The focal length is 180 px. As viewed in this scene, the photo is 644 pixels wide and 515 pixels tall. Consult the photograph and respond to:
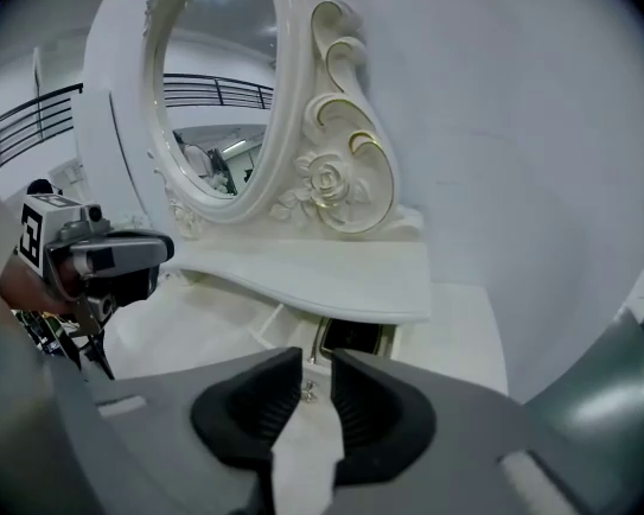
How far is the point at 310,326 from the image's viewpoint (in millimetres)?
247

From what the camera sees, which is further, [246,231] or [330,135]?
[246,231]

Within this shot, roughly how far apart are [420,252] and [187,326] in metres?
0.454

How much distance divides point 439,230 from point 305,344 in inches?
10.13

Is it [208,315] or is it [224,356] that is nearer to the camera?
[224,356]

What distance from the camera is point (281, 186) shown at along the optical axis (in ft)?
0.920

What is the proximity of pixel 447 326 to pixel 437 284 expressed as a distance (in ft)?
0.290

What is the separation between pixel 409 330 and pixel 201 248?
1.701ft

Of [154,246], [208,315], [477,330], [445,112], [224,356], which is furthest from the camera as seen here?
[208,315]

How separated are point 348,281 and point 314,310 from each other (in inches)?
1.98

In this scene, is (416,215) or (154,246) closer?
(154,246)

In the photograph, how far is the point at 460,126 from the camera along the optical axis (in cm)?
16.0

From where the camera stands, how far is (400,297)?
16.3 centimetres

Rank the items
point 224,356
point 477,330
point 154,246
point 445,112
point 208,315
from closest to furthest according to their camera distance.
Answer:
1. point 154,246
2. point 445,112
3. point 477,330
4. point 224,356
5. point 208,315

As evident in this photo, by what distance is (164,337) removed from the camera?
29.4cm

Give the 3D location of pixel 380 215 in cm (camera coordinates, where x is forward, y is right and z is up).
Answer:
(23.6, 8.0, 5.8)

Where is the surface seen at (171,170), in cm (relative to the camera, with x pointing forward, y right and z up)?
(38.4, -42.2, 24.7)

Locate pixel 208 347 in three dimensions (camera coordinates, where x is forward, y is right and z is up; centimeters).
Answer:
(26.2, -19.9, -15.7)

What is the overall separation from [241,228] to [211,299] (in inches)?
7.29

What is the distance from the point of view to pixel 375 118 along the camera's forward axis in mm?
187

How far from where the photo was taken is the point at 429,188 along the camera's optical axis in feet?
0.724

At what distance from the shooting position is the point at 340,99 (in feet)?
0.561

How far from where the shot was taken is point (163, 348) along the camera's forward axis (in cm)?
27.0
